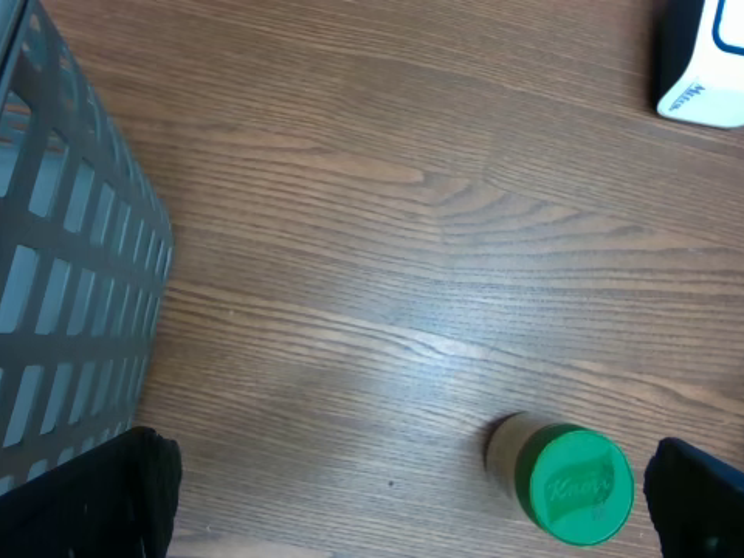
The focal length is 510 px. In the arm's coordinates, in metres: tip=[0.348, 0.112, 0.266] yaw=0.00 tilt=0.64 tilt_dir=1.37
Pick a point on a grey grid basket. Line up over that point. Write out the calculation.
Grey grid basket: pixel (41, 242)
Going straight down, the gripper lands at: (348, 388)
Offset right in the image ≈ -0.103 m
Offset up in the image ≈ 0.053 m
Image right, in the arm's axes = (cos(yaw), sin(yaw)) = (cos(0.00), sin(0.00)) = (1.000, 0.000)
Image up, in the arm's axes = (-sin(yaw), cos(yaw)) = (0.000, 1.000)
Move = offset right · image right + offset up · image up = -0.103 · (1.000, 0.000) + 0.053 · (0.000, 1.000) = (-0.103, 0.053) m
Goal = tip + move = (0.348, 0.112) + (-0.103, 0.053) = (0.245, 0.165) m
Distance to move = √((-0.103)² + 0.053²) = 0.116 m
Lined up to begin with (within 0.02 m)? 0.116 ≥ 0.02, so no
